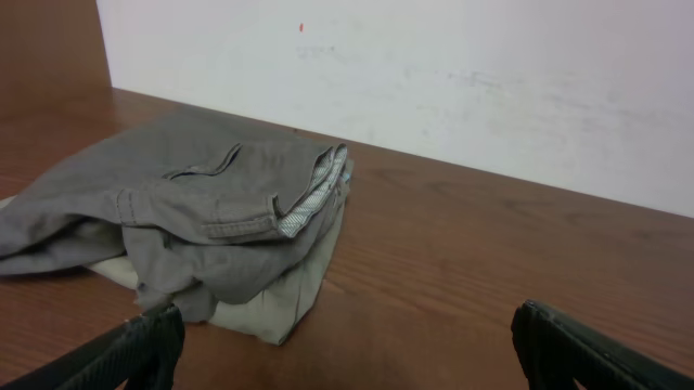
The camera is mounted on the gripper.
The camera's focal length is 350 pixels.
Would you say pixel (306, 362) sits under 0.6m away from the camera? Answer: yes
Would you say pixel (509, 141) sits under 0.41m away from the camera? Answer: no
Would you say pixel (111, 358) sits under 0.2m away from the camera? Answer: yes
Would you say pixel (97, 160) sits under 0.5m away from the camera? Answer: yes
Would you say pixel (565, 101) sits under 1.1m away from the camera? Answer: yes
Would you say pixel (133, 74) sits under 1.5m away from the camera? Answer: yes
